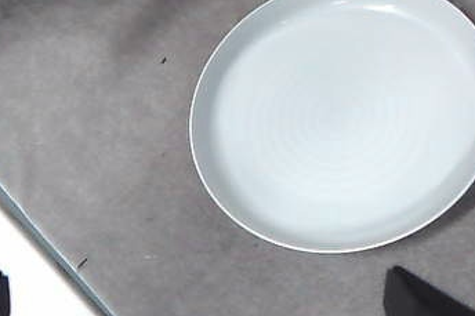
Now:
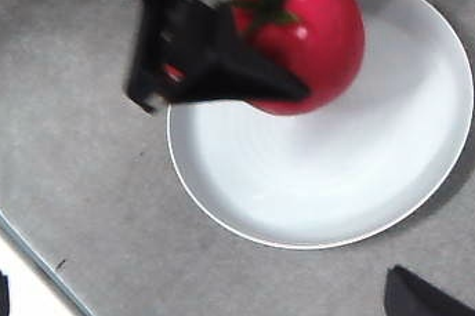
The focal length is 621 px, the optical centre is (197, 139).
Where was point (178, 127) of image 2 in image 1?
[200, 129]
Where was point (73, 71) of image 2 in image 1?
[96, 71]
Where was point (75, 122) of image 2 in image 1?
[97, 122]
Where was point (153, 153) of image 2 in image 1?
[175, 155]
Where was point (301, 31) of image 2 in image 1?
moved
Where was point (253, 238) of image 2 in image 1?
[275, 240]
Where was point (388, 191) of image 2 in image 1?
[412, 195]
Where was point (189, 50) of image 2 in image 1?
moved
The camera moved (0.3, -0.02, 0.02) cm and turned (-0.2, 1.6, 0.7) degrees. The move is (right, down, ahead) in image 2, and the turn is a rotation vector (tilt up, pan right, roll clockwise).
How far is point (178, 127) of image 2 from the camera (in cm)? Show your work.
Match in image 1: (200, 129)
Lens distortion: small
With the camera's turn undone = (200, 129) rotated by (0.2, -1.6, -0.7) degrees = (183, 127)
Parallax in x = 183 - 178 = 5 px, too small to triangulate
Depth by eye ≈ 41.3 cm
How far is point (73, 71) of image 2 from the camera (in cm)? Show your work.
Match in image 1: (96, 71)
Lens distortion: small
With the camera's turn undone = (96, 71) rotated by (0.2, -1.6, -0.7) degrees = (77, 70)
Parallax in x = 77 - 73 = 4 px, too small to triangulate
Depth by eye ≈ 48.2 cm
